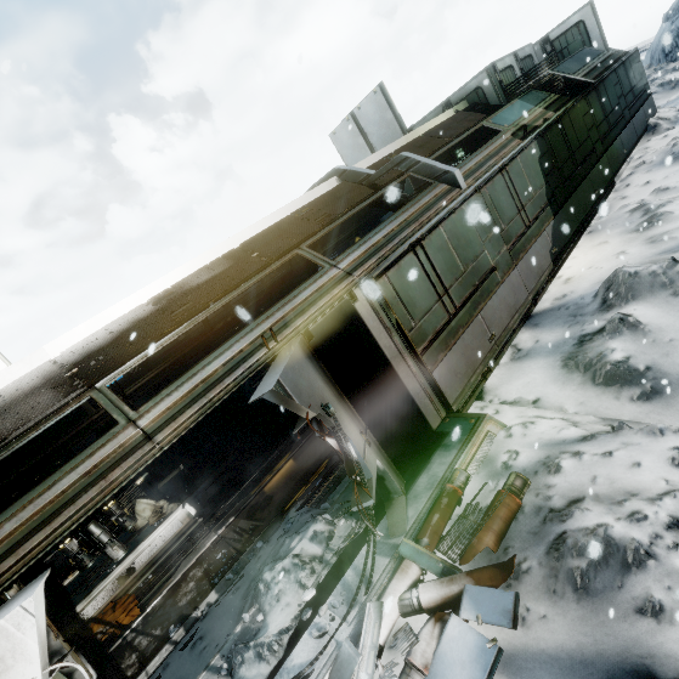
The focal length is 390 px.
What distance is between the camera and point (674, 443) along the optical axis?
12.7ft

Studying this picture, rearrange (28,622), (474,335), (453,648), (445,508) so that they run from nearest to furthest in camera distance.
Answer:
(28,622), (453,648), (445,508), (474,335)

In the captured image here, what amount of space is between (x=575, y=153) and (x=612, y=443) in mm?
9562

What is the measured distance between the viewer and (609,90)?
13.0 meters

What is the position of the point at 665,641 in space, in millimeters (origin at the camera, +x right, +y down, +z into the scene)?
(2466, 2294, 2807)

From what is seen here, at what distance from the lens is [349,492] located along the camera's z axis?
246 inches

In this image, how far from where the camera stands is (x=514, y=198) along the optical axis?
8.54 m

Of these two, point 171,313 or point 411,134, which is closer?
point 171,313

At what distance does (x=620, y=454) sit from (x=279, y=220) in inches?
283

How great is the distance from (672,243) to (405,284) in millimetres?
5691

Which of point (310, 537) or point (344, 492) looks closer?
point (310, 537)

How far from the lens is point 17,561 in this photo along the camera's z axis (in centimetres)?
335

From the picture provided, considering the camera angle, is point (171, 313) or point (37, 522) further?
point (171, 313)

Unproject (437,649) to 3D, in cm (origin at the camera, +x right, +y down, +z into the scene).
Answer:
(93, 292, 351)

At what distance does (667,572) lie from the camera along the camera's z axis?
9.94ft

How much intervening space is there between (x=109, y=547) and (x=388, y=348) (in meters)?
8.44

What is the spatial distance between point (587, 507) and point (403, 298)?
143 inches

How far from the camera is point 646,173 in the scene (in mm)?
11781

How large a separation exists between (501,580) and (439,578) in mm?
677

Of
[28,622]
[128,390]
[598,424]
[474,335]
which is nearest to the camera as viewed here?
[28,622]

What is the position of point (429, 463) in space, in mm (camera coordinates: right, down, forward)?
(1350, 1869, 5739)

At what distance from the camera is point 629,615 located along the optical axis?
3.05m

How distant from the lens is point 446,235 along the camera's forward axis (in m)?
6.99
